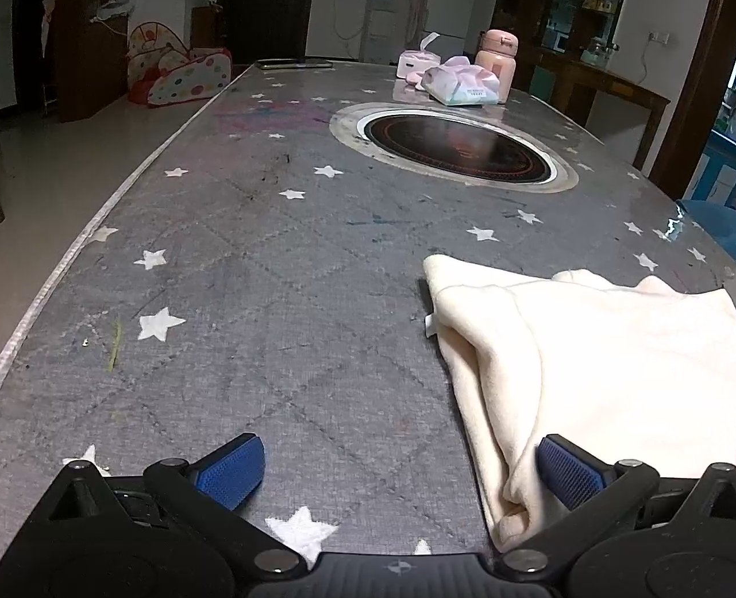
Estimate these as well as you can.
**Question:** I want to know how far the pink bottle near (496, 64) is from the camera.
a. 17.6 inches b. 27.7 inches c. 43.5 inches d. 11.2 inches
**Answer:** b

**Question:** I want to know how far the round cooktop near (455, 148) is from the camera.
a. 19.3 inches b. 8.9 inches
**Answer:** a

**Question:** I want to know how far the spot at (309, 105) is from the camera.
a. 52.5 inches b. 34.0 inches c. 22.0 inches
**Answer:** c

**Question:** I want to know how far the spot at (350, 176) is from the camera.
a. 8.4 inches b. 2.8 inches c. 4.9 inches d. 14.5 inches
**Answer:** d

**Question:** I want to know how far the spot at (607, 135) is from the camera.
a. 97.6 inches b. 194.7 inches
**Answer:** a

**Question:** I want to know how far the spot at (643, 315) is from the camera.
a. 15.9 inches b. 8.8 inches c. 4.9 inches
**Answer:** b

